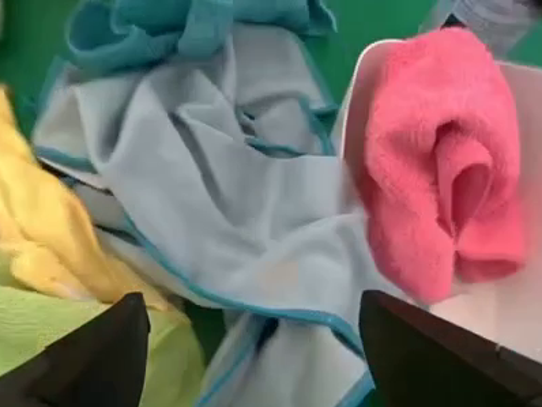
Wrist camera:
To align with the gripper, the pink towel at pixel x=443, y=157 must be shifted in the image frame to the left.
Moving the pink towel at pixel x=443, y=157 over to the pale blue-grey towel at pixel x=225, y=232 requires a horizontal shift in the frame to the left.
In this shot, the vertical image direction of the pale blue-grey towel at pixel x=225, y=232 with respect to the pink towel at pixel x=443, y=157 is down.
